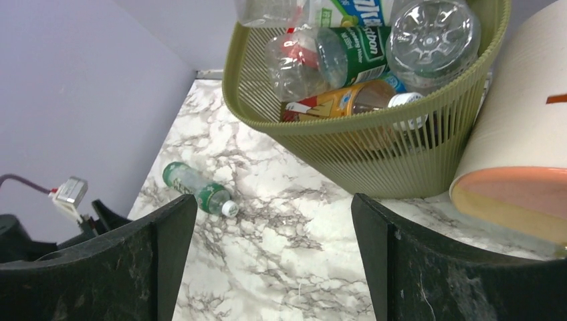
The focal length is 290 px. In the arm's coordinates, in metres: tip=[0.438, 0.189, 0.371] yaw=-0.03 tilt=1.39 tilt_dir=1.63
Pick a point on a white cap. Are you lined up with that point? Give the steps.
White cap: pixel (229, 210)
Spot straight below the gripper: (391, 274)
Gap right in the image ≈ -0.271 m
Gap up in the image ≈ 0.130 m
Image right, in the arm's axes = (cos(yaw), sin(yaw)) = (cos(-0.03), sin(-0.03)) = (1.000, -0.030)
Image up, in the arm's axes = (-sin(yaw), cos(yaw)) = (0.030, 1.000)
Move = gap right * image right + gap up * image up = -0.271 * (1.000, -0.030) + 0.130 * (0.030, 1.000) = (-0.267, 0.138) m
Goal = tip + move = (0.438, 0.189) + (-0.267, 0.138) = (0.171, 0.327) m
Distance to move = sqrt((-0.267)^2 + 0.138^2) = 0.301 m
Lined up (within 0.02 m)? 0.301 >= 0.02, so no
